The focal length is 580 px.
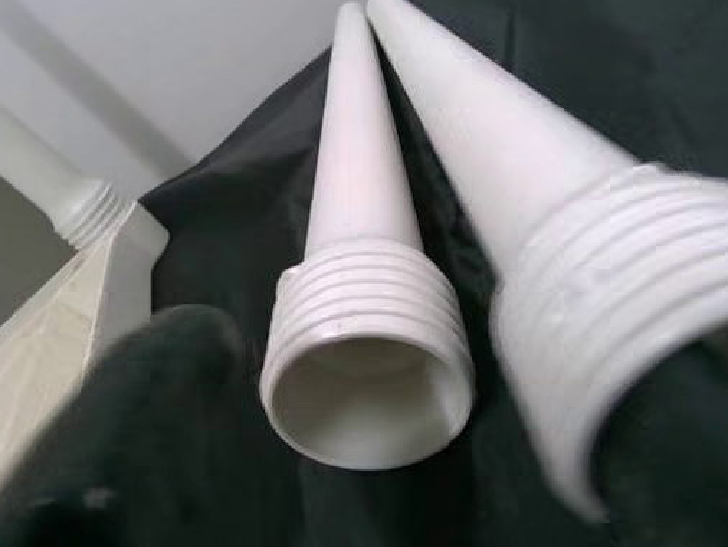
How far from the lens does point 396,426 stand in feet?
0.360

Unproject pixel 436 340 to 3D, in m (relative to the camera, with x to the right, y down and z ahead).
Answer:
(0.012, 0.011, 0.099)

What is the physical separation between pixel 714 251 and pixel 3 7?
1.458 ft

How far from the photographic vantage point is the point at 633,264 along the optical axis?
79 millimetres

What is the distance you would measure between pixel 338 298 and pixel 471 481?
0.140 feet

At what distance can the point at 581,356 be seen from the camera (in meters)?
0.075

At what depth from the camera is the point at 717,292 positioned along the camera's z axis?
0.071m

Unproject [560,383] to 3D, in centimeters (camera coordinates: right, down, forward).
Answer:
(2.5, 1.4, 7.7)

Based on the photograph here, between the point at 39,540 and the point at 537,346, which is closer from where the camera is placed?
the point at 39,540

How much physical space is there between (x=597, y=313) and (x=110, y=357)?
0.065 m

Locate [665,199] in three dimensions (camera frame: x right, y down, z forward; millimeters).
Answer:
(43, -11, 85)

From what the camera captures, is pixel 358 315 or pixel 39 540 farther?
pixel 358 315

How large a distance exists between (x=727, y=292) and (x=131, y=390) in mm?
72

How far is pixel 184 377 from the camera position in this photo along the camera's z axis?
0.076m

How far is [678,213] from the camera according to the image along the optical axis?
0.082 meters

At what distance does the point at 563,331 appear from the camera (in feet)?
0.259

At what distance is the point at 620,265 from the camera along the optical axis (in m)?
0.080

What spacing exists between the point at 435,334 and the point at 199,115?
1.189ft

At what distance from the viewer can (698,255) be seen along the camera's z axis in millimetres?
76
